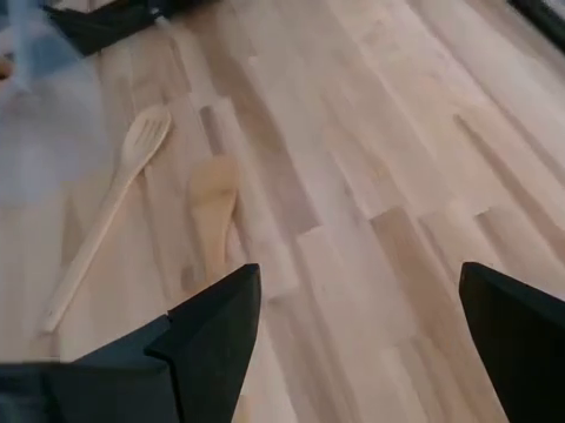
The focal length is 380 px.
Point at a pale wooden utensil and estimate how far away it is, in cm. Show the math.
Location: (150, 128)
Edges: (43, 314), (162, 105)
Apparent size = sqrt((162 - 43)**2 + (314 - 105)**2) = 241 px
Real size ~ 29.2 cm
Distance from the camera = focal length * real size / apparent size = 380 * 29.2 / 241 = 46.0 cm
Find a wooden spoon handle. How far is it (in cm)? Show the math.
Location: (66, 289)
Edges: (43, 332), (124, 180)
Apparent size = sqrt((124 - 43)**2 + (332 - 180)**2) = 172 px
Real size ~ 19.0 cm
Distance from the camera = focal length * real size / apparent size = 380 * 19.0 / 172 = 42.0 cm
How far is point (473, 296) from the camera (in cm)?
9.8
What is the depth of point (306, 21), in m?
0.533
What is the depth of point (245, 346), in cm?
9.1
